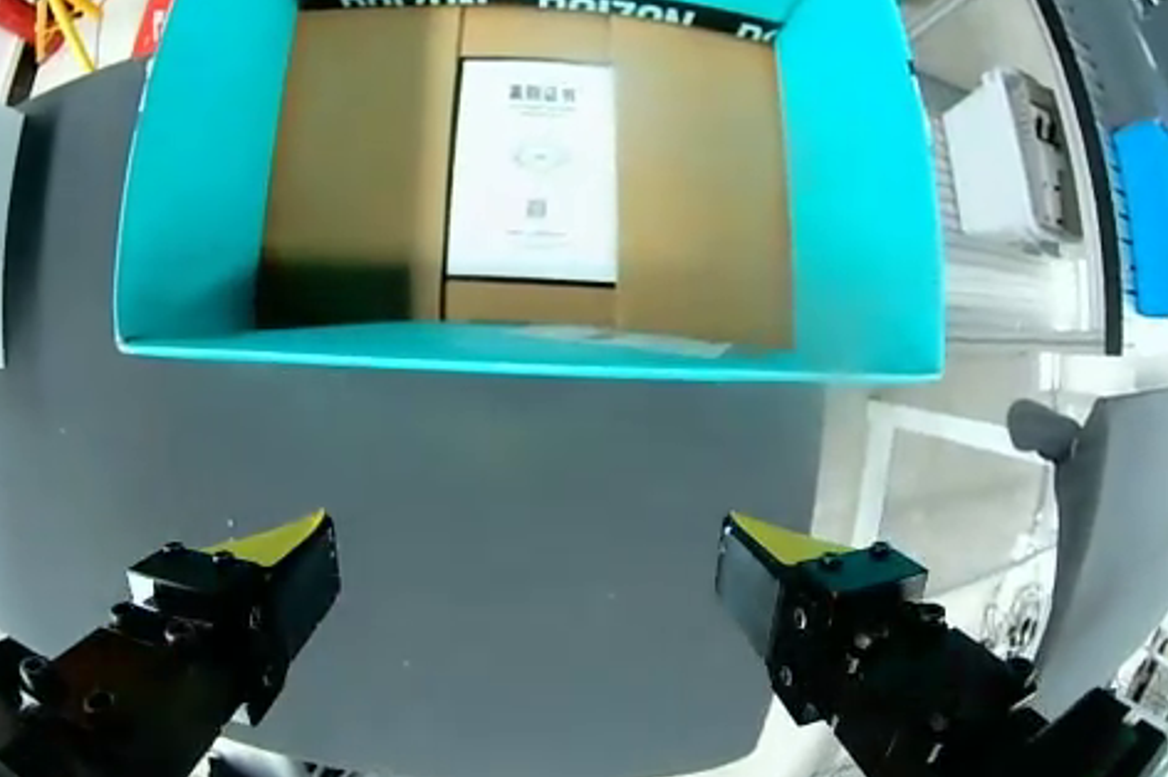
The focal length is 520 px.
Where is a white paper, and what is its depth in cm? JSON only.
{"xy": [535, 169], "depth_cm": 34.5}
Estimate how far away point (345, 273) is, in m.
0.34
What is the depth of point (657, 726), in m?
0.35
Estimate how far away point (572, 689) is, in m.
0.35
